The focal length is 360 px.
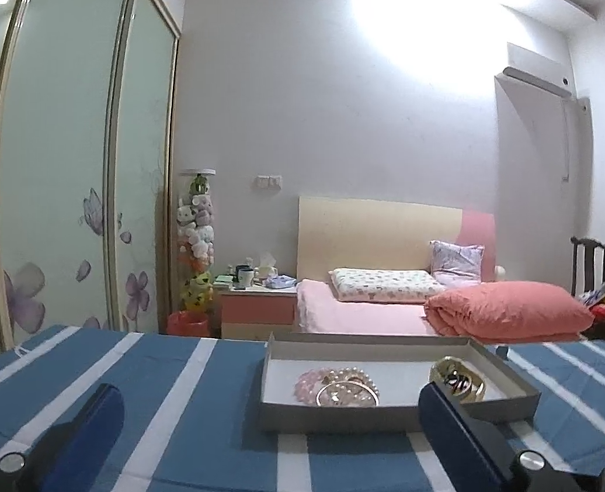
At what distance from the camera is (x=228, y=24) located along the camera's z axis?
2271mm

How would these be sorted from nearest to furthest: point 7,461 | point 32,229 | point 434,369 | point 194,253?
point 7,461 → point 434,369 → point 32,229 → point 194,253

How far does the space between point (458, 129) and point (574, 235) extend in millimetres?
1482

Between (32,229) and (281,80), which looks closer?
(32,229)

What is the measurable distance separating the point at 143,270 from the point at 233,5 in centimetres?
206.0

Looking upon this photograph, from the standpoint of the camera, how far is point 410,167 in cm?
243.5

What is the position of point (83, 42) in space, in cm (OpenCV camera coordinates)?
(-84.7, -85.7, 108.0)

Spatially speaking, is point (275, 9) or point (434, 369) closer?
point (434, 369)

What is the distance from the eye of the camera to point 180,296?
225.3 centimetres

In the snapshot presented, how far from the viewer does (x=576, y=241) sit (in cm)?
211.6

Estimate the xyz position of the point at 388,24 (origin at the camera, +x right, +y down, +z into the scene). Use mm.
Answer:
(685, -1724, 2342)

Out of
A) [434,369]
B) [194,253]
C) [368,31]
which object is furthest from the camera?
[368,31]

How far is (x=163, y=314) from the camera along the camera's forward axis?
2.253m

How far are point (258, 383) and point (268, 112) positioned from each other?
2219 mm

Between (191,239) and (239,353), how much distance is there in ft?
5.790

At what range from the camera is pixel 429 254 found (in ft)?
7.857

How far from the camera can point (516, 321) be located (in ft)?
3.981

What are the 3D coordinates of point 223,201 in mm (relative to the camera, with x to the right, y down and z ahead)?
(-527, -307, 2371)

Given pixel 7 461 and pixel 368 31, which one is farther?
pixel 368 31

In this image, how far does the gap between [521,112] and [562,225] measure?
1.019 metres

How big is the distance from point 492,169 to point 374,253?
1198 mm

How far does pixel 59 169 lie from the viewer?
42.10 inches

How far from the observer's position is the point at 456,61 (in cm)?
239.5
